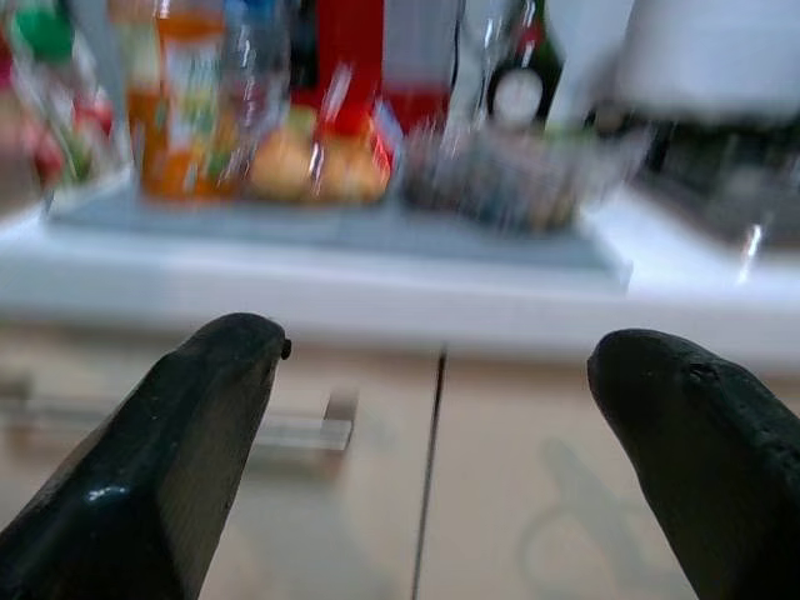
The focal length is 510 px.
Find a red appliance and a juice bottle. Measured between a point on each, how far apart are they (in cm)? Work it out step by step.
Red appliance: at (398, 46), depth: about 49.9 cm
Juice bottle: at (170, 38), depth: about 23.2 cm
Offset across the image: about 16.4 cm
Depth offset = 49.9 - 23.2 = 26.7 cm
Distance = sqrt(offset across the image^2 + depth offset^2) = sqrt(16.4^2 + 26.7^2) = 31.3 cm
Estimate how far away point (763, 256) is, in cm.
27.2
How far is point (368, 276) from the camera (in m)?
0.226
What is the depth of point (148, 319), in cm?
24.0
